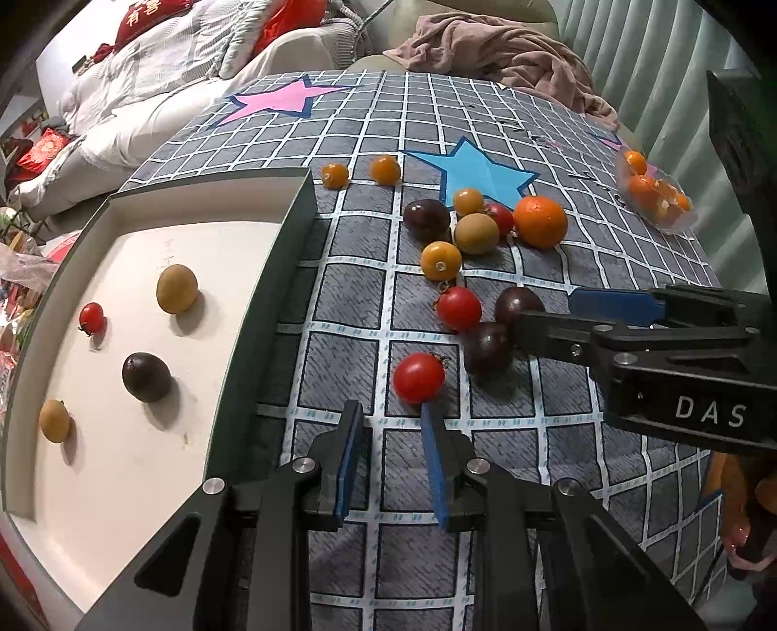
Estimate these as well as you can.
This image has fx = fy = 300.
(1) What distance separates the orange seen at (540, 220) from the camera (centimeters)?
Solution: Looks like 16.5 cm.
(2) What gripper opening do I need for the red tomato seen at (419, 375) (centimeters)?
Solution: Roughly 2.2 cm.
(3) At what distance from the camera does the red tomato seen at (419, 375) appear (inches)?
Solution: The depth is 4.7 in.
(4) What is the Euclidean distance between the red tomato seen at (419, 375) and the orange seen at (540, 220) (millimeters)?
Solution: My estimate is 130 mm.
